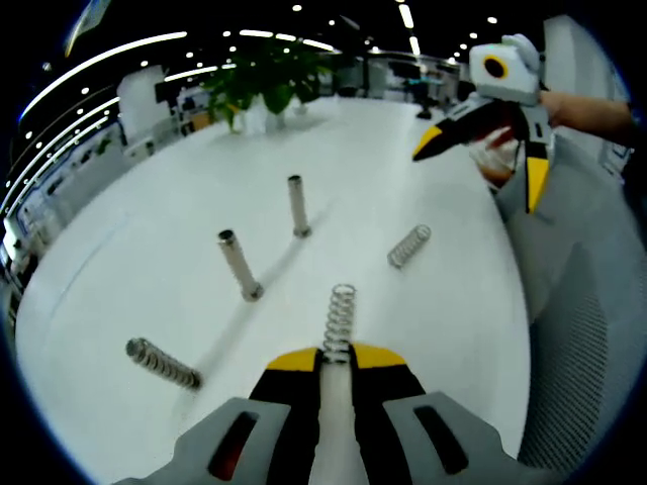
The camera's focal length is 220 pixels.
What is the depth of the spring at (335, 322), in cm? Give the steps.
Physical size ~ 1.8 cm
Edges: (326, 321), (353, 325)
Apparent size = sqrt((353 - 326)**2 + (325 - 321)**2) = 27 px
Depth = focal length * physical size / apparent size = 220 * 1.8 / 27 = 14.7 cm
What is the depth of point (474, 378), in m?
0.096
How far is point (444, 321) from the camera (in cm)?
13.0
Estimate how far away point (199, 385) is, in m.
0.099
